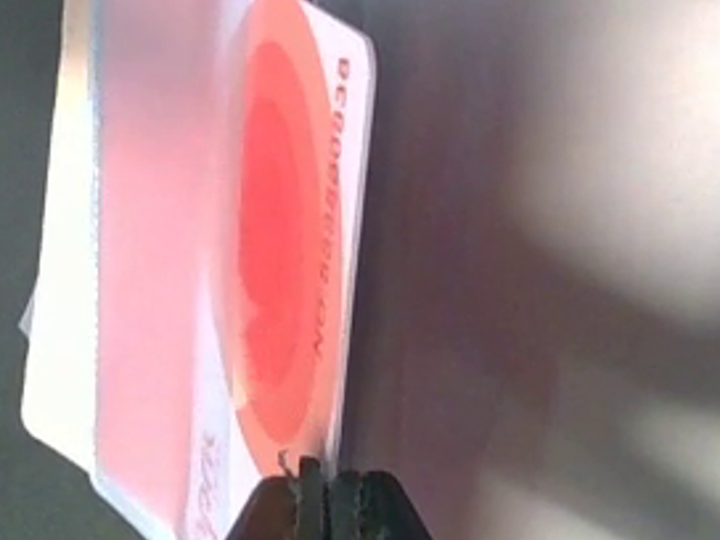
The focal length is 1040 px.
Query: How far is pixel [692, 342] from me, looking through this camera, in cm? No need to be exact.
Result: 11 cm
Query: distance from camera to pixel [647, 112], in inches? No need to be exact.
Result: 4 in
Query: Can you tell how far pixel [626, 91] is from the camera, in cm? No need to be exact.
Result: 11 cm
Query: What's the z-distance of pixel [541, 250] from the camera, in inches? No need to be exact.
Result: 5 in
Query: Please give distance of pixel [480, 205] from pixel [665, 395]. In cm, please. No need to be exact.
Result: 3 cm
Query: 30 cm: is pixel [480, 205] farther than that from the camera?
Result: no
